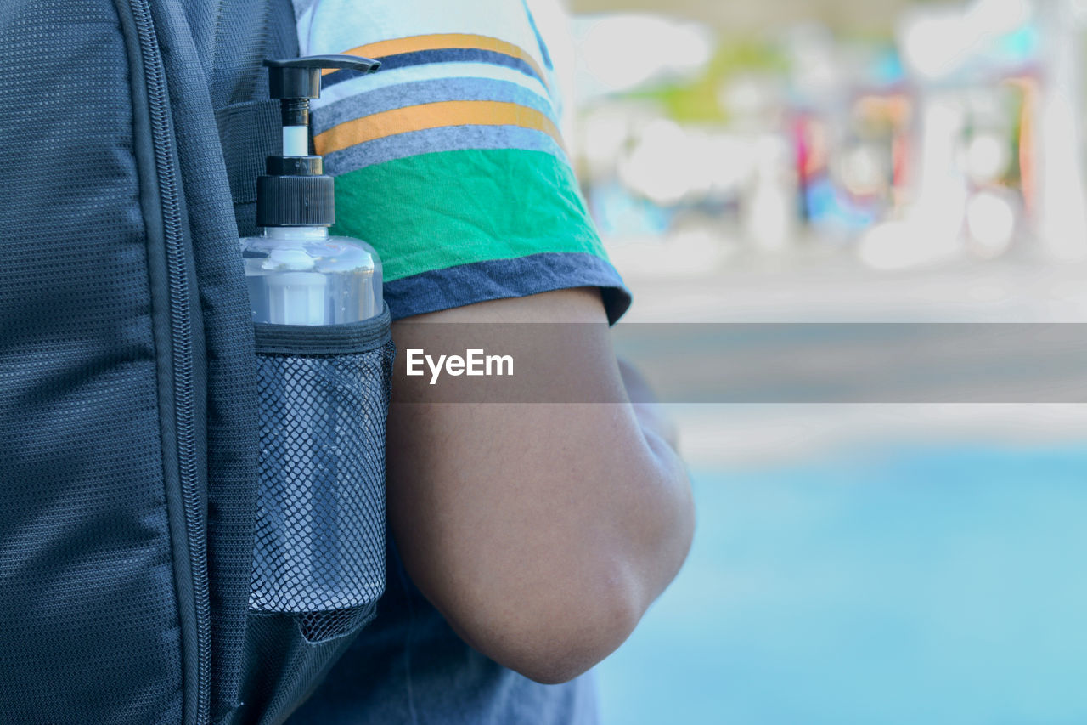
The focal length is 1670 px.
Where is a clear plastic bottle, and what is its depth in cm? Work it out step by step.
Location: (311, 276)
Edge pixels: (245, 266), (380, 289)
Span in pixels = √((380 − 245)² + (289 − 266)²) = 137 px
True span ≈ 5.5 cm
Depth = focal length × true span ÷ span in pixels = 1670 × 5.5 ÷ 137 = 67.0 cm
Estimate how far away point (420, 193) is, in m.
0.680
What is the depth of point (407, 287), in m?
0.684
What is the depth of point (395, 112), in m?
0.683
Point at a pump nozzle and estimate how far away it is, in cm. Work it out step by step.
Location: (295, 165)
Edge pixels: (287, 225), (313, 55)
Span in pixels = √((313 − 287)² + (225 − 55)²) = 172 px
True span ≈ 6.7 cm
Depth = focal length × true span ÷ span in pixels = 1670 × 6.7 ÷ 172 = 65.1 cm
